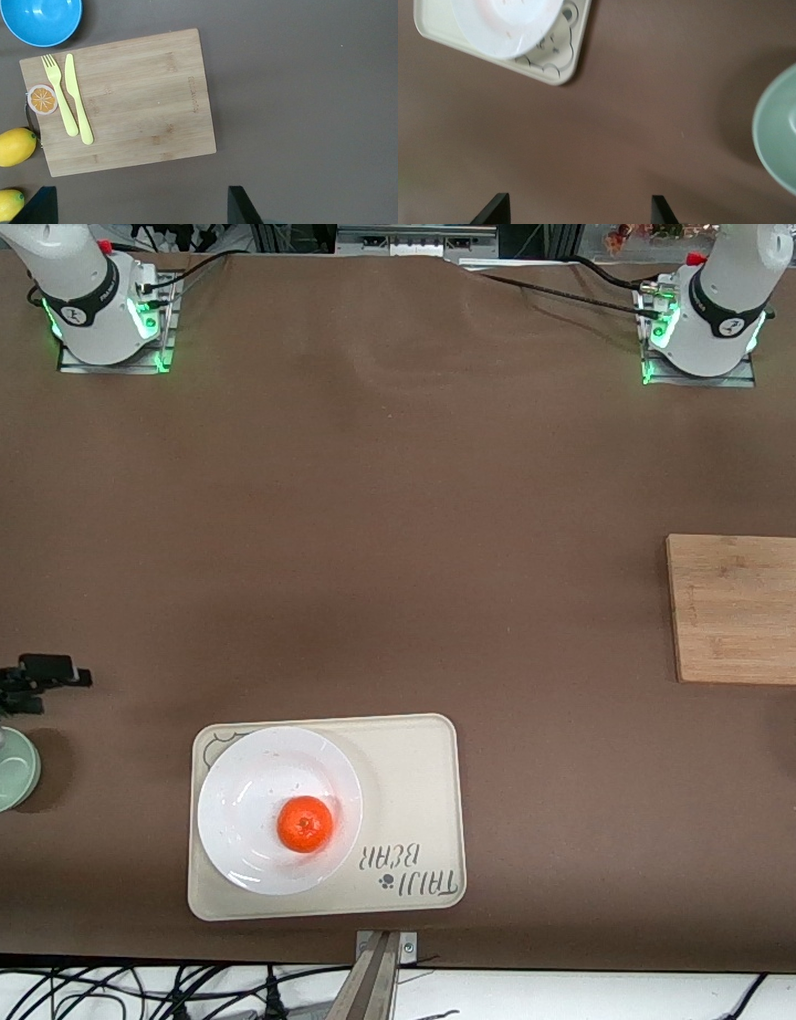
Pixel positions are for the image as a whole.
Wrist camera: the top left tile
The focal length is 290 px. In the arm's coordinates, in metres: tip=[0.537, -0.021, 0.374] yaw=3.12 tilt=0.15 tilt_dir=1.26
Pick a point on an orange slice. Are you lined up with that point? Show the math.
Orange slice: pixel (42, 98)
Going straight down, the gripper lands at: (164, 71)
Error right in the picture ≈ -0.225 m
Error up in the picture ≈ -0.048 m
Picture right, in the arm's axes = (cos(yaw), sin(yaw)) = (cos(3.12), sin(3.12)) = (-1.000, 0.022)
Picture up, in the arm's axes = (-sin(yaw), cos(yaw)) = (-0.022, -1.000)
Move = error right × picture right + error up × picture up = -0.225 × (-1.000, 0.022) + (-0.048) × (-0.022, -1.000) = (0.226, 0.043) m
Goal = tip + move = (0.537, -0.021) + (0.226, 0.043) = (0.763, 0.022) m
Distance to move = √(0.226² + 0.043²) = 0.230 m
Lined up (within 0.02 m)? 0.230 ≥ 0.02, so no
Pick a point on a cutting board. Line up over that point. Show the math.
Cutting board: pixel (137, 102)
Going straight down, the gripper lands at: (164, 71)
Error right in the picture ≈ -0.049 m
Error up in the picture ≈ -0.056 m
Picture right, in the arm's axes = (cos(yaw), sin(yaw)) = (cos(3.12), sin(3.12)) = (-1.000, 0.022)
Picture up, in the arm's axes = (-sin(yaw), cos(yaw)) = (-0.022, -1.000)
Move = error right × picture right + error up × picture up = -0.049 × (-1.000, 0.022) + (-0.056) × (-0.022, -1.000) = (0.050, 0.055) m
Goal = tip + move = (0.537, -0.021) + (0.050, 0.055) = (0.587, 0.034) m
Distance to move = √(0.050² + 0.055²) = 0.074 m
Lined up to begin with (within 0.02 m)? 0.074 ≥ 0.02, so no
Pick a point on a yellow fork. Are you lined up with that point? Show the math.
Yellow fork: pixel (57, 91)
Going straight down, the gripper lands at: (164, 71)
Error right in the picture ≈ -0.194 m
Error up in the picture ≈ -0.033 m
Picture right, in the arm's axes = (cos(yaw), sin(yaw)) = (cos(3.12), sin(3.12)) = (-1.000, 0.022)
Picture up, in the arm's axes = (-sin(yaw), cos(yaw)) = (-0.022, -1.000)
Move = error right × picture right + error up × picture up = -0.194 × (-1.000, 0.022) + (-0.033) × (-0.022, -1.000) = (0.195, 0.029) m
Goal = tip + move = (0.537, -0.021) + (0.195, 0.029) = (0.732, 0.008) m
Distance to move = √(0.195² + 0.029²) = 0.197 m
Lined up (within 0.02 m)? 0.197 ≥ 0.02, so no
